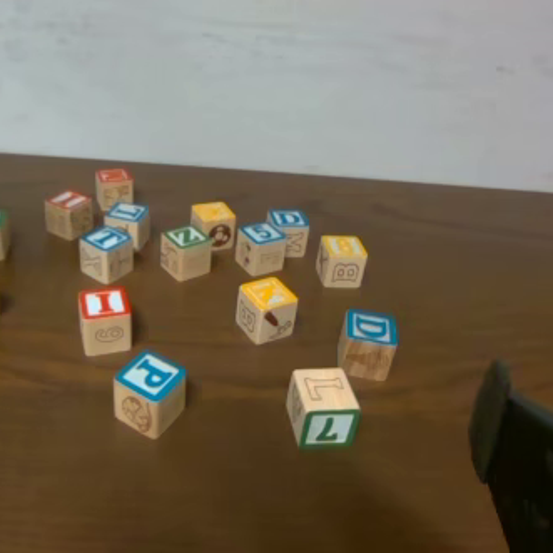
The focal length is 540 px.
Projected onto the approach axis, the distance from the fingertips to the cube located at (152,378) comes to 166 millimeters.
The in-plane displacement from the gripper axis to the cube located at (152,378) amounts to 25 millimeters left and 113 millimeters down.
